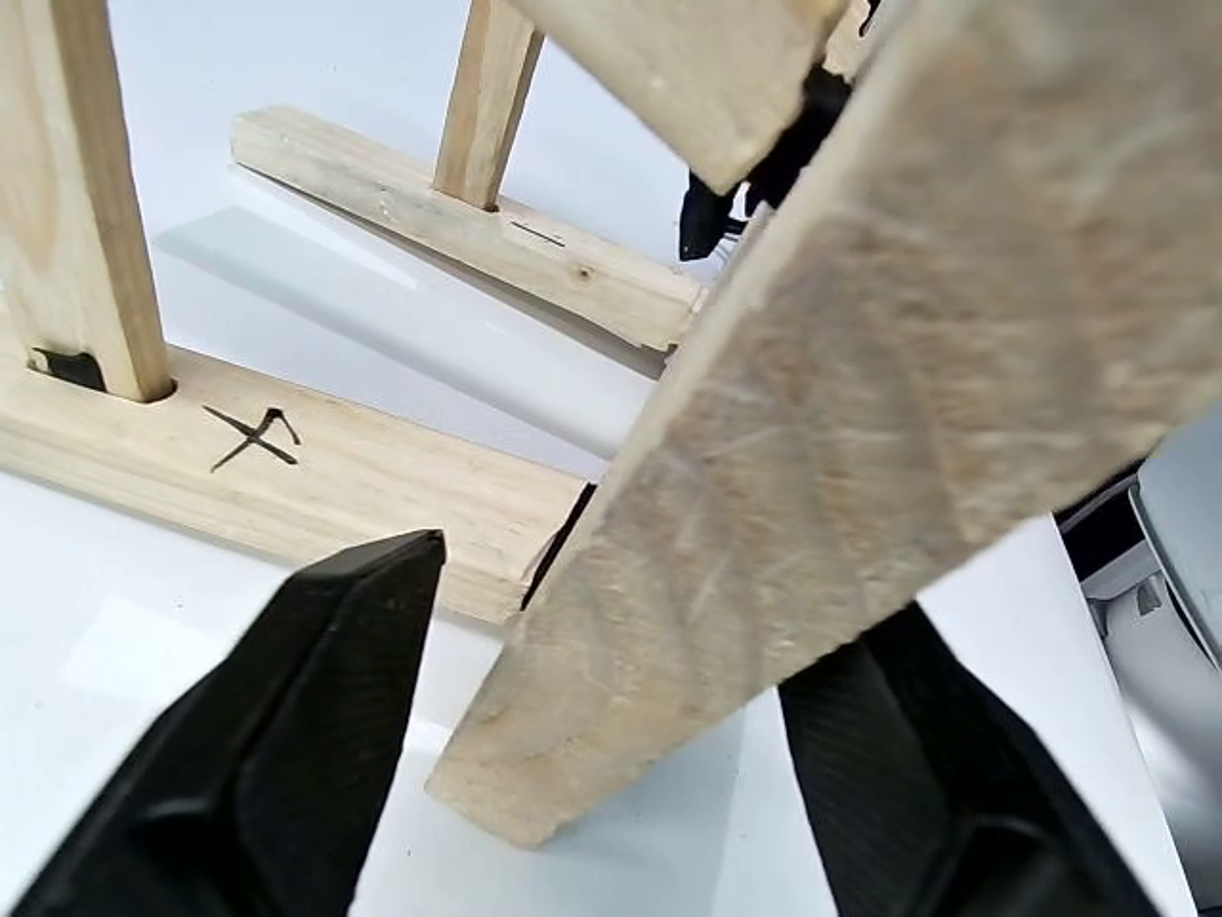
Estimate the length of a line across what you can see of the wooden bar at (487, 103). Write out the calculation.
Actual size ≈ 2.6 cm
Edge pixels: (450, 95), (519, 110)
Size in the image = sqrt((519 - 450)^2 + (110 - 95)^2) = 71 px
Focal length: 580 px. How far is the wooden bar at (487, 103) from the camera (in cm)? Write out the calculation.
Distance from the camera = focal length * actual size / size in the image = 580 * 2.6 / 71 = 21.2 cm
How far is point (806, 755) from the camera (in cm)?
7.2
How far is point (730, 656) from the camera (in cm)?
7.0
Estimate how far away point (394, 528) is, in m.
0.13
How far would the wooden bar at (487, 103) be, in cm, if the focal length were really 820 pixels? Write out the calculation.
Distance from the camera = focal length * actual size / size in the image = 820 * 2.6 / 71 = 30.0 cm
